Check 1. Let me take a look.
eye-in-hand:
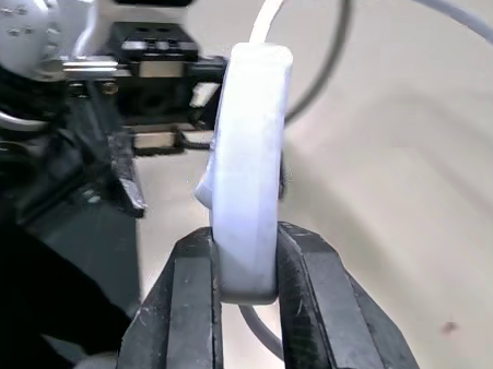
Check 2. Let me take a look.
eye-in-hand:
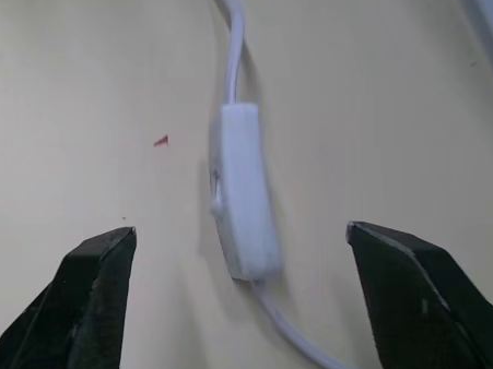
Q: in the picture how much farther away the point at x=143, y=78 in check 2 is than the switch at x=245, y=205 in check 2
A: Looks like 0.051 meters.
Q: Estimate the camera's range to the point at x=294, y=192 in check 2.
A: Its depth is about 0.186 meters.
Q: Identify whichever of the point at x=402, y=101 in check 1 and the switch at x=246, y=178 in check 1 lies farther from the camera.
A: the point at x=402, y=101 in check 1
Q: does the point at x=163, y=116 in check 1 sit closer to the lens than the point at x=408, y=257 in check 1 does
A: yes
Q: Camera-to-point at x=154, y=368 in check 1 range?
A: Looks like 0.059 meters.
